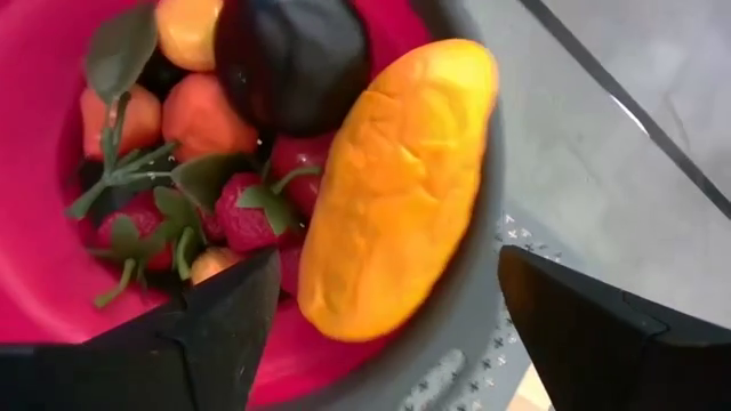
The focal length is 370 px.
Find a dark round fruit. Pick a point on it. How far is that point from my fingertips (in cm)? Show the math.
Where the fingertips would meet: at (399, 267), depth ≈ 10.9 cm
Dark round fruit: at (292, 57), depth ≈ 12.2 cm
Forward = object depth − fingertip depth = 12.2 − 10.9 = 1.3 cm
Right of the fingertips ≈ -3.4 cm
Down from the fingertips ≈ -6.6 cm
Straight-line distance = √(forward² + right² + down²) = √(1.3² + (-3.4)² + (-6.6)²) = 7.5 cm
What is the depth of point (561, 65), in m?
0.368
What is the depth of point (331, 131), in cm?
14.2
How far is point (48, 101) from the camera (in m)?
0.138
